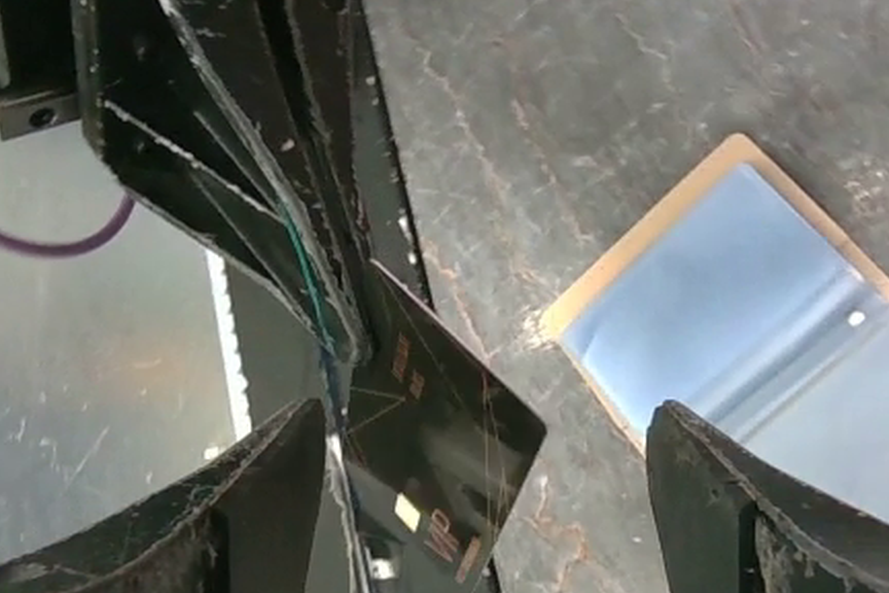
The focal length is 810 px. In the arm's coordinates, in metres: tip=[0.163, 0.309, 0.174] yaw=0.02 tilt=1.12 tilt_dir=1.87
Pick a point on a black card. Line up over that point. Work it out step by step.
Black card: at (445, 437)
Going straight down, the gripper lands at: (538, 420)
Gap right in the image: about -0.025 m
Gap up in the image: about -0.003 m
Image right, in the arm's axes = (cos(yaw), sin(yaw)) = (cos(0.02), sin(0.02)) = (1.000, 0.020)
Image up, in the arm's axes = (-sin(yaw), cos(yaw)) = (-0.020, 1.000)
Move = gap right * image right + gap up * image up = -0.025 * (1.000, 0.020) + (-0.003) * (-0.020, 1.000) = (-0.025, -0.004) m
Goal = tip + move = (0.163, 0.309) + (-0.025, -0.004) = (0.138, 0.305) m
Length of the move = sqrt((-0.025)^2 + (-0.004)^2) = 0.025 m
Lined up before the move (within 0.02 m)? 0.025 >= 0.02, so no
